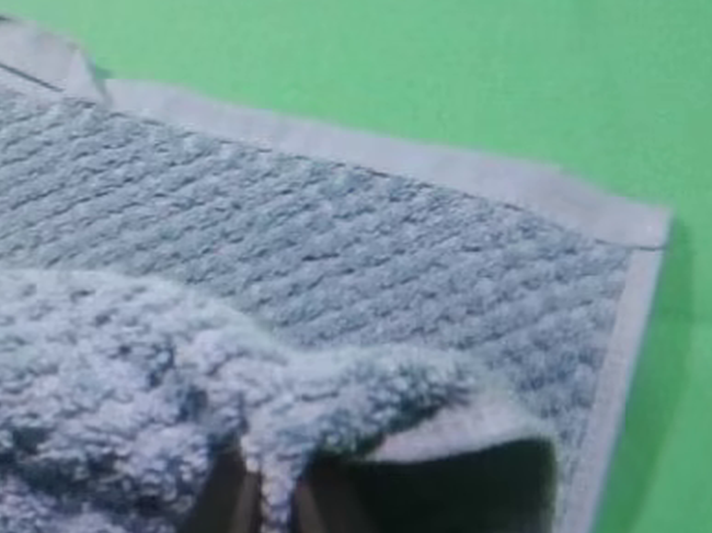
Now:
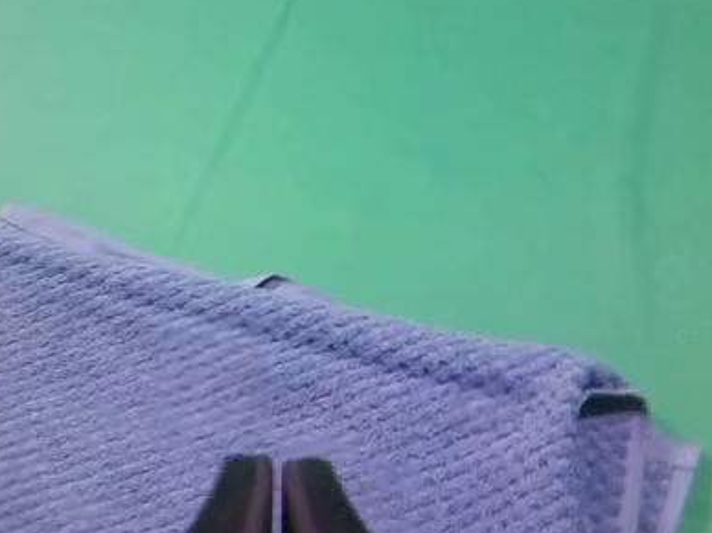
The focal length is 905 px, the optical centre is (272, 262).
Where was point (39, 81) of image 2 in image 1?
out of view
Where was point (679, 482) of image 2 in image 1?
[641, 270]
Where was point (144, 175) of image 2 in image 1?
out of view
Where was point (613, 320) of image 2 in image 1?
[522, 27]
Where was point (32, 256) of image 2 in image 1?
out of view
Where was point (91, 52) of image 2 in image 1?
out of view
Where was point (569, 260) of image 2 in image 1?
out of view
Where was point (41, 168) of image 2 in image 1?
out of view
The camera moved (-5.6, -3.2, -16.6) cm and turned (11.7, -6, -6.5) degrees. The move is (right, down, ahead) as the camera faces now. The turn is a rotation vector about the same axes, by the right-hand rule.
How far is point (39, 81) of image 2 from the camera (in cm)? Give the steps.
Same point in image 1: out of view, so can't triangulate
Depth ≈ 62.0 cm
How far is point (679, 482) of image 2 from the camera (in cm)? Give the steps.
Same point in image 1: (641, 270)
Lens distortion: small
Without the rotation = (641, 270) rotated by (-11.7, 6, 6.5) degrees = (755, 514)
Disparity in x = 755 − 679 = 76 px
Pixels from centre = 755 − 272 = 483 px
Depth = (focal length × move right − pixels from centre × move ahead) / disparity = (905 × (-5.6) − 483 × (-16.6)) / 76 = (-5068 − (-8017.8)) / 76 = 2949.8 / 76 = 38.8 cm
